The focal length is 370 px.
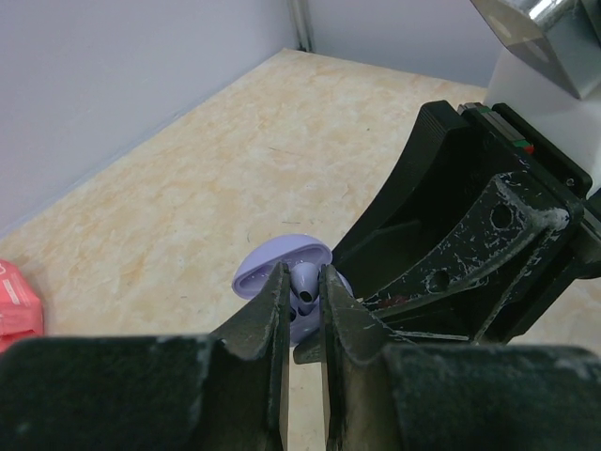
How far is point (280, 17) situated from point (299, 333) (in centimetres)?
78.3

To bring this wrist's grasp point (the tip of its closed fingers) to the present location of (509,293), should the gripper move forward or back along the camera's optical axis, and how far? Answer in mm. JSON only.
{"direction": "back", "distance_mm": 21}

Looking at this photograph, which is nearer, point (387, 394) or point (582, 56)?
point (387, 394)

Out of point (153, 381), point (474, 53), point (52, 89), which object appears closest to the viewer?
point (153, 381)

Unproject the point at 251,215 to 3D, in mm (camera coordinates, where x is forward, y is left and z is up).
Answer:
(479, 70, 14)

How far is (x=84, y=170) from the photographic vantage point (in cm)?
61.3

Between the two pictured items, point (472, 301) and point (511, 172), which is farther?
point (472, 301)

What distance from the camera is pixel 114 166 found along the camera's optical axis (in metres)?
0.624

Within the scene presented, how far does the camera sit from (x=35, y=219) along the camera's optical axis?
0.568 metres

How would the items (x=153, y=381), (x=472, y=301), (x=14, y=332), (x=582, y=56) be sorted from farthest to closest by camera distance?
1. (x=14, y=332)
2. (x=472, y=301)
3. (x=582, y=56)
4. (x=153, y=381)

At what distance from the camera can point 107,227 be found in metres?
0.520

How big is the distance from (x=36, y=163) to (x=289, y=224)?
418 mm

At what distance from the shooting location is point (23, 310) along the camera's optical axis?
1.340ft

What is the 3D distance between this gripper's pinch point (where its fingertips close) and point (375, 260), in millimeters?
41

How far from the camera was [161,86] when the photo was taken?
2.129 ft

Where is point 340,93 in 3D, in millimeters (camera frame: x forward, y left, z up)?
(636, -61, 230)

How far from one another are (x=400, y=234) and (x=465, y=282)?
0.148 ft

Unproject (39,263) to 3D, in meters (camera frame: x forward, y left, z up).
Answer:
(0.498, 0.364, -0.051)

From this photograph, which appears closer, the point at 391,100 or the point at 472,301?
the point at 472,301

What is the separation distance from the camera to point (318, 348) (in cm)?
16.1

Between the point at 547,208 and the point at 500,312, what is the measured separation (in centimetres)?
6.6

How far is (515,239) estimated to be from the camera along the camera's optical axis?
108 mm

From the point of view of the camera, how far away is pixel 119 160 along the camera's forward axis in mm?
634

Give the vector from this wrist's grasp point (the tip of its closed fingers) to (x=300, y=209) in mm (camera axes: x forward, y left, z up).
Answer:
(320, 6, 41)

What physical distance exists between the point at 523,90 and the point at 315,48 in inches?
30.80

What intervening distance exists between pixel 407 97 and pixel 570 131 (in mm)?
512

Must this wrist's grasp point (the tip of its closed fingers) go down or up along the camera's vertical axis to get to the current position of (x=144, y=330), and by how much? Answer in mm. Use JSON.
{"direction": "down", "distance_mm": 94}
